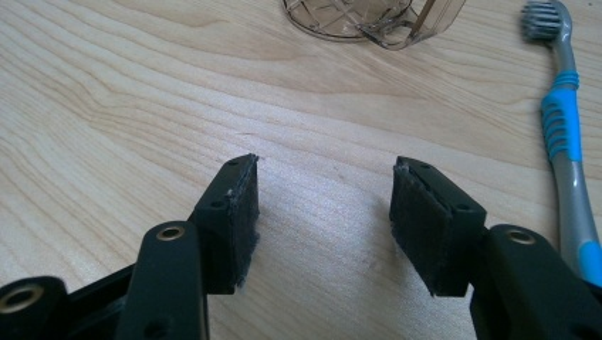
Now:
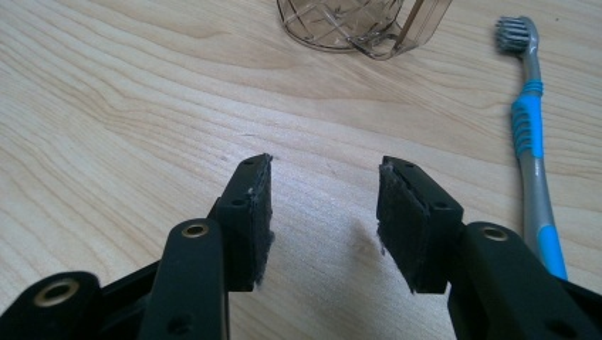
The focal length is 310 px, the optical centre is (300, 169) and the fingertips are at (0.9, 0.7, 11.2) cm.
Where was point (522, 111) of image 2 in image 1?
[555, 107]
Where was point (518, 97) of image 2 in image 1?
[550, 91]
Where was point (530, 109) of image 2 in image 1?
[564, 105]
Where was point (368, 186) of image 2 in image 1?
[380, 189]
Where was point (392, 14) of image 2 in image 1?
[406, 0]
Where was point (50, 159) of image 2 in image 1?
[28, 161]
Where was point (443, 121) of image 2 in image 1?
[464, 118]
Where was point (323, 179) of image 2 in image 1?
[329, 183]
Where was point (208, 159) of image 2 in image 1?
[201, 161]
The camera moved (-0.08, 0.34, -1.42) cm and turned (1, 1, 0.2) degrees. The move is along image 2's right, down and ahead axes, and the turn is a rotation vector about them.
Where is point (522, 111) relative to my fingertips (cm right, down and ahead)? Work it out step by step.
Same point in image 1: (555, 107)
Lens distortion: small
With the camera's turn undone = (555, 107) rotated by (-1, -1, -0.2) degrees = (545, 113)
Shift in x = 545 − 522 = 23 px
Pixels from centre = 545 − 300 = 245 px
Depth = (focal length × move right − pixels from centre × move ahead) ÷ shift = (310 × (-0.08) − 245 × (-1.42)) ÷ 23 = (-24.8 − (-347.9)) ÷ 23 = 323.1 ÷ 23 = 14.0 cm
Right of the camera ≈ 10.2 cm
Down from the camera ≈ -2.7 cm
From the fingertips = (right, down, depth) − fingertips = (10.2, -2.7, 14.0) − (0.9, 0.7, 11.2) = (9.3, -3.4, 2.8) cm
Between the fingers? no
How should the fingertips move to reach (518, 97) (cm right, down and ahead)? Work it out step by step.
Same point in image 1: (550, 91)
Lens distortion: small
With the camera's turn undone = (550, 91) rotated by (-1, -1, -0.2) degrees = (540, 97)
Shift in x = 540 − 518 = 22 px
Pixels from centre = 540 − 300 = 240 px
Depth = (focal length × move right − pixels from centre × move ahead) ÷ shift = (310 × (-0.08) − 240 × (-1.42)) ÷ 22 = (-24.8 − (-340.8)) ÷ 22 = 316 ÷ 22 = 14.4 cm
Right of the camera ≈ 10.3 cm
Down from the camera ≈ -3.4 cm
From the fingertips = (right, down, depth) − fingertips = (10.3, -3.4, 14.4) − (0.9, 0.7, 11.2) = (9.4, -4.1, 3.2) cm
Between the fingers? no
